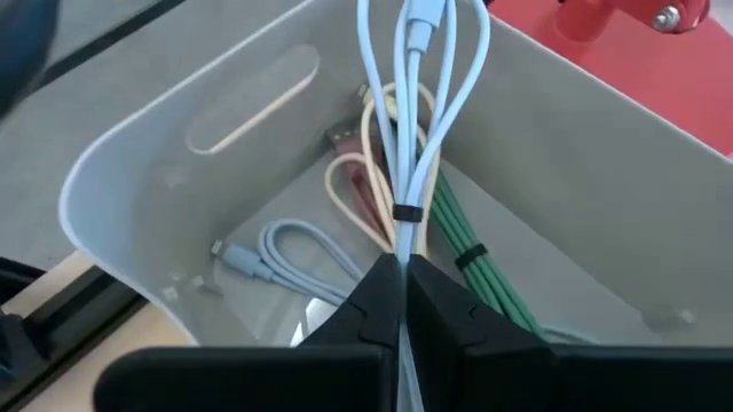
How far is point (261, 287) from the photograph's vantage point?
169mm

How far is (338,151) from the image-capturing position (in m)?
0.187

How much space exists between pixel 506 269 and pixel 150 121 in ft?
0.499

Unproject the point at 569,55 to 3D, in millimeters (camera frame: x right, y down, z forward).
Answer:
(105, -80, 192)

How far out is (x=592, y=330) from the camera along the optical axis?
15.9 centimetres

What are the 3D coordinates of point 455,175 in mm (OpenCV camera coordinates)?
(43, -17, 187)

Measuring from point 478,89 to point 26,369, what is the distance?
207mm

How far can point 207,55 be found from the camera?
1496mm

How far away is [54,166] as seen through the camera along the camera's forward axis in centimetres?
136.2

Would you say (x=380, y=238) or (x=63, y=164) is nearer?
(x=380, y=238)

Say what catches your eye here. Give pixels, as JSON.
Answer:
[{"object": "pale blue cable", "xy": [414, 104]}]

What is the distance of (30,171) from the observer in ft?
4.480

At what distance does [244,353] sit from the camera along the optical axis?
0.035 m

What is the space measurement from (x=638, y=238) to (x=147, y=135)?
176 millimetres

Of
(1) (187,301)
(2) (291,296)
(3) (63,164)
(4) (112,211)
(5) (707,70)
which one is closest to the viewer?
(4) (112,211)

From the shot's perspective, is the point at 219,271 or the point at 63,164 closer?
the point at 219,271

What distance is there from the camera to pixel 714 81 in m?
0.185

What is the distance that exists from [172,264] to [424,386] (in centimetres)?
11.2
